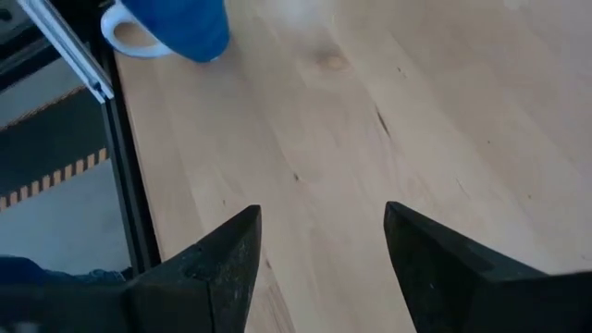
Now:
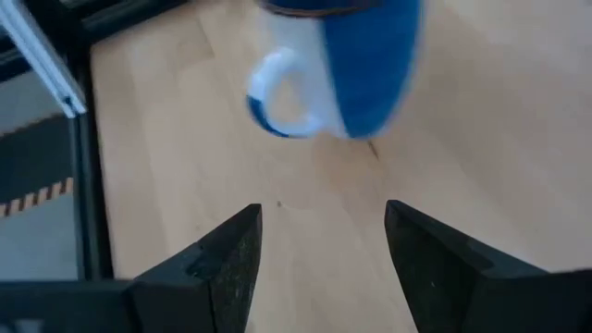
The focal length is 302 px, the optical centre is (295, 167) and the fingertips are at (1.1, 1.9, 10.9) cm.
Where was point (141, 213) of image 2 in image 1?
[173, 188]
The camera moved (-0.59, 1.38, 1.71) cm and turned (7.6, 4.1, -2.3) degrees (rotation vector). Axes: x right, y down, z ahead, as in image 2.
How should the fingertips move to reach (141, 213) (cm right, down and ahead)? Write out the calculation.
Match in image 1: (173, 188)
Lens distortion: small
Without the rotation = (173, 188) rotated by (-7.6, -4.1, 2.3) degrees = (143, 225)
Shift in y = 225 - 213 = 12 px
Pixels from centre = 225 - 167 = 58 px
Depth = (focal length * move down - pixels from centre * move ahead) / shift = (302 * 1.38 - 58 * 1.71) / 12 = (416.76 - 99.18) / 12 = 317.58 / 12 = 26.5 cm
Right of the camera ≈ -13.7 cm
Down from the camera ≈ 4.0 cm
Offset = (right, down, depth) - fingertips = (-13.7, 4.0, 26.5) - (1.1, 1.9, 10.9) = (-14.8, 2.1, 15.6) cm
Is that point where the fingertips would close? no
